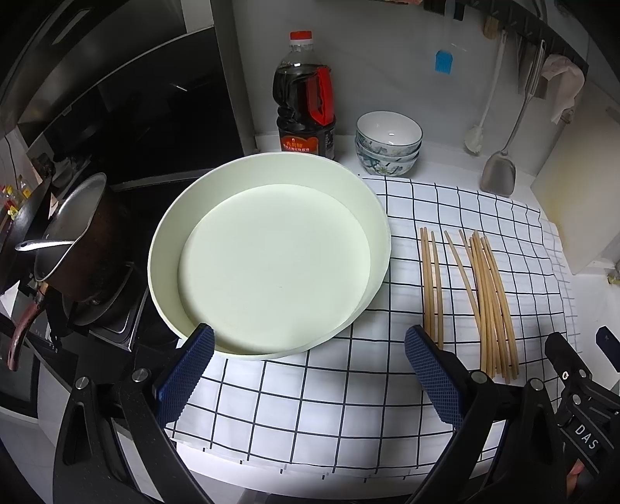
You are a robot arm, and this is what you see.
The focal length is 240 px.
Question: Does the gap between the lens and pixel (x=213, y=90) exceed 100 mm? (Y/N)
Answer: Y

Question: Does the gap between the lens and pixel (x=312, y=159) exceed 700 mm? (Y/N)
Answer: N

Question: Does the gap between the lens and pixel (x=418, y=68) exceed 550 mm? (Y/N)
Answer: N

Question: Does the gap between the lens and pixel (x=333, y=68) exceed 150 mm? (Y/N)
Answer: Y

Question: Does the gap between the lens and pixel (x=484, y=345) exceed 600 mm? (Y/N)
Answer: N

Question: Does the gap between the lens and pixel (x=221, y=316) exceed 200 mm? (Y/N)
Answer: Y

